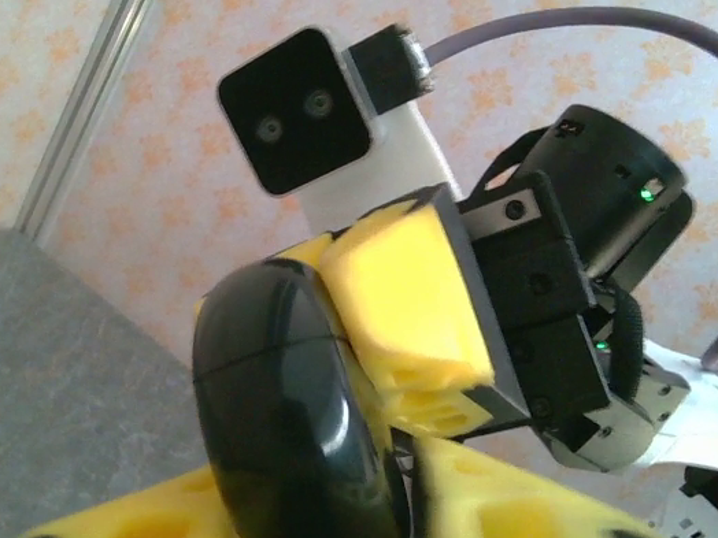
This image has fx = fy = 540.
The camera is separated from the glossy black charging case at (303, 436) by 6.2cm.
Measured from the camera, the spot at (674, 471) is 67.5cm away.
The distance from the camera to the spot at (629, 366) is 23.9cm.
The distance from the camera to the spot at (587, 397) is 13.7cm.
The picture puts the spot at (43, 393) at a depth of 55.2cm.
The range from the camera to the spot at (466, 535) is 6.3cm.
Between the spot at (373, 485) and the spot at (577, 144), the one more in the foreground is the spot at (373, 485).
